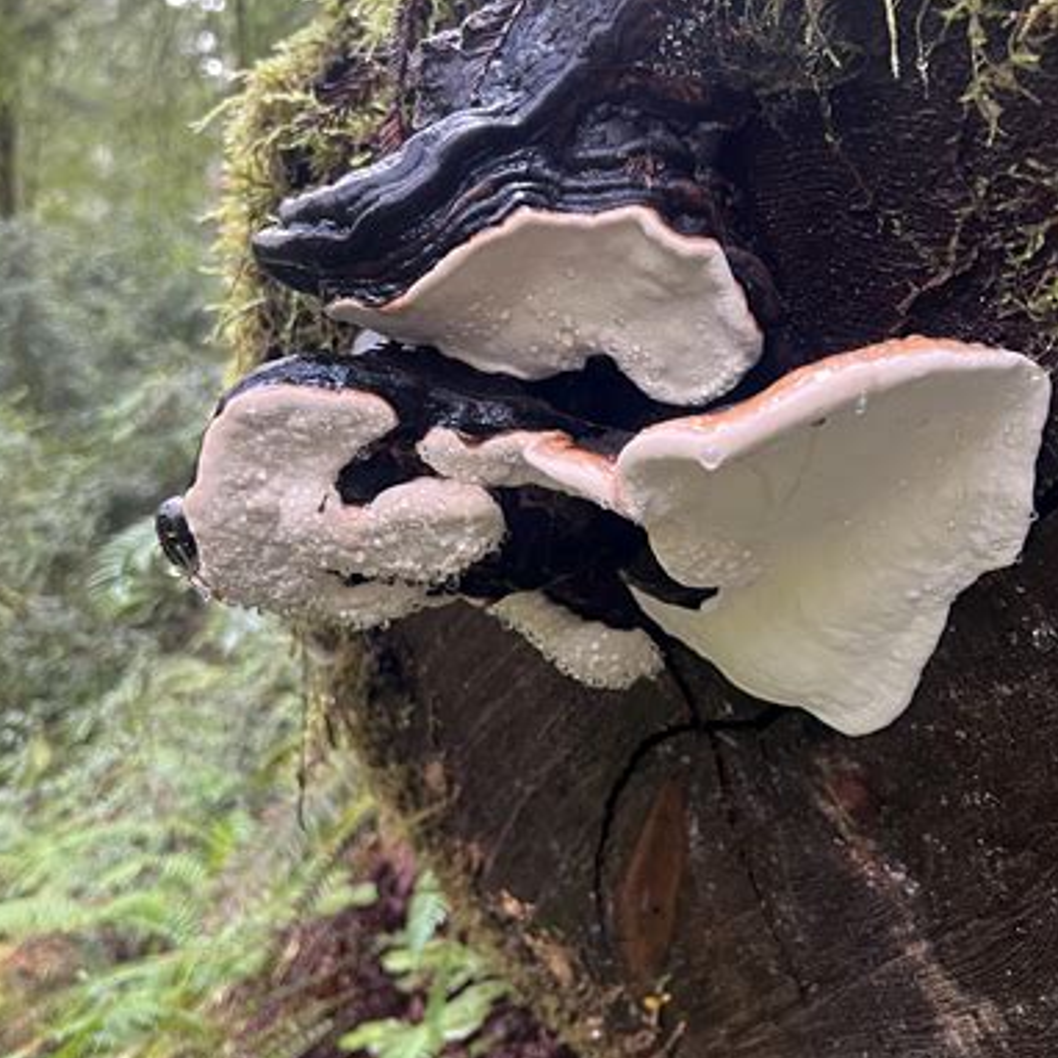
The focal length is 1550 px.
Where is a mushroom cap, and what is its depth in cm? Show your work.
Position in the image: (583, 300)
Edges: (339, 300), (754, 317)
Apparent span = √((754 - 339)² + (317 - 300)²) = 415 px
Physical span ≈ 14.6 cm
Distance = focal length · physical span / apparent span = 1550 · 14.6 / 415 = 54.5 cm
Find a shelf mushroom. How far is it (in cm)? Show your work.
Position in the image: (815, 516)
Edges: (433, 466), (1031, 488)
Apparent span = √((1031 - 433)² + (488 - 466)²) = 598 px
Physical span ≈ 20.2 cm
Distance = focal length · physical span / apparent span = 1550 · 20.2 / 598 = 52.4 cm
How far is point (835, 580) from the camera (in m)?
0.55
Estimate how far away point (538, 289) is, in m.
0.55
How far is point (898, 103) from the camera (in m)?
0.56
